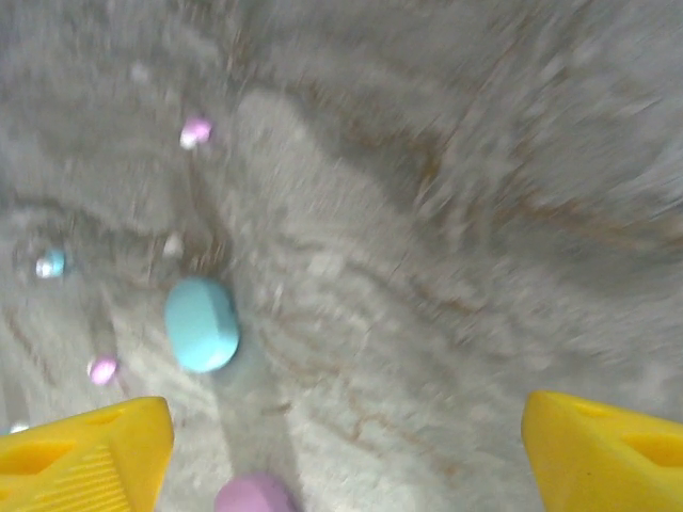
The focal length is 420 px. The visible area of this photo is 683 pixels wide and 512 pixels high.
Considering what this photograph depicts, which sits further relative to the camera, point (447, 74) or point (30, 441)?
point (447, 74)

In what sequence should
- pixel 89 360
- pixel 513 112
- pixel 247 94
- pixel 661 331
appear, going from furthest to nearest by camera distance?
pixel 89 360 → pixel 247 94 → pixel 513 112 → pixel 661 331

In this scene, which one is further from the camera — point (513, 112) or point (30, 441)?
point (513, 112)

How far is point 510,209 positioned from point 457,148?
0.05m

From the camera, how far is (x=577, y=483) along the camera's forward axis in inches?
2.91

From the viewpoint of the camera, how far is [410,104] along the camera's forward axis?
250 millimetres

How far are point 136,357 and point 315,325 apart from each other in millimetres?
156

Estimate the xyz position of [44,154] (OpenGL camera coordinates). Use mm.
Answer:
(-307, 105, -424)

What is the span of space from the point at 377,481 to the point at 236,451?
9.4 cm

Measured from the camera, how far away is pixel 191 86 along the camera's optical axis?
0.34 m

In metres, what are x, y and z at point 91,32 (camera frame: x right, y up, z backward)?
(-0.260, 0.232, -0.427)

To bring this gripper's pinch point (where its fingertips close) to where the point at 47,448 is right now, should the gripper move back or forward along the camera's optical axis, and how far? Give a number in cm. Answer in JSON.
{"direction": "back", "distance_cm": 2.2}

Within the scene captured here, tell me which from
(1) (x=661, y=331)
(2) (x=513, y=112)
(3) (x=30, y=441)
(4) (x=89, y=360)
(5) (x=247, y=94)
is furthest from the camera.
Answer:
(4) (x=89, y=360)

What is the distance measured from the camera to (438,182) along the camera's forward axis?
0.766 ft

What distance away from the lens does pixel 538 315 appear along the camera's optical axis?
0.20m

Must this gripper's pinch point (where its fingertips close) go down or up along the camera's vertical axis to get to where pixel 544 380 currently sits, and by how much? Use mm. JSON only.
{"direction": "down", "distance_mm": 22}

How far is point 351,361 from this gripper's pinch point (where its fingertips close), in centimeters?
14.5

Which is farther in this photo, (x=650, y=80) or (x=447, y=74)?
(x=447, y=74)

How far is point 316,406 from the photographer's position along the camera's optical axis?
24.1 centimetres

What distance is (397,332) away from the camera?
22.8 centimetres

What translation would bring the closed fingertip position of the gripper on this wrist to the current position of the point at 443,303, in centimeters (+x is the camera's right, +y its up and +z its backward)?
(5.2, 1.1, -12.6)

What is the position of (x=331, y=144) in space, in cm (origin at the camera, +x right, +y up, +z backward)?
(-0.7, 7.3, -27.0)

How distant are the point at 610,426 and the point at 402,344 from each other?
0.15 m

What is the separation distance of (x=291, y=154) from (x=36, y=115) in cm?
34.7

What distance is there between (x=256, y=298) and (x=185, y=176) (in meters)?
0.12

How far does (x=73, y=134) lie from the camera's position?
40.6 centimetres

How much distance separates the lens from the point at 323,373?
0.796 feet
